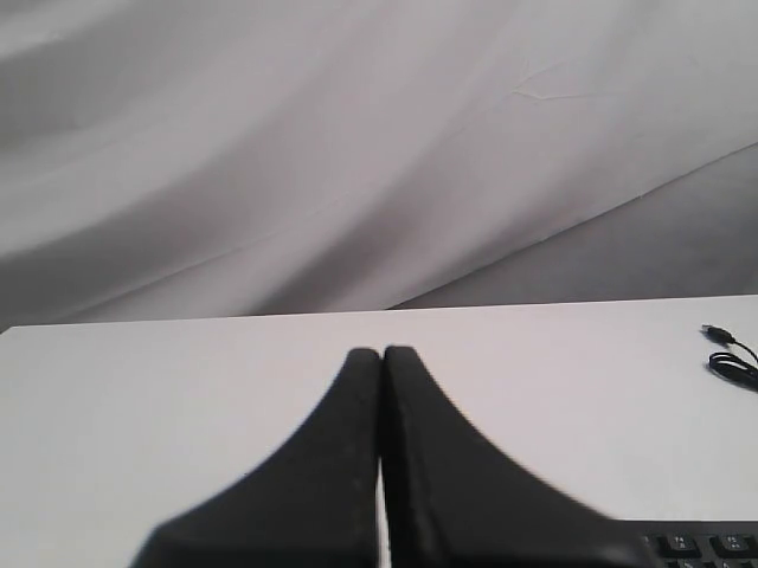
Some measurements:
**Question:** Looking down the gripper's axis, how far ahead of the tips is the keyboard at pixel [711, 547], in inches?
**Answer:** 3.1 inches

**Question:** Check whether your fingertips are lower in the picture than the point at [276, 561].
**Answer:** no

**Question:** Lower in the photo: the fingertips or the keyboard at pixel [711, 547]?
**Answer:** the keyboard at pixel [711, 547]

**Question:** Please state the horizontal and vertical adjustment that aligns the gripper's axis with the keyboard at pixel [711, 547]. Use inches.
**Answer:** right: 5.2 inches / down: 4.7 inches

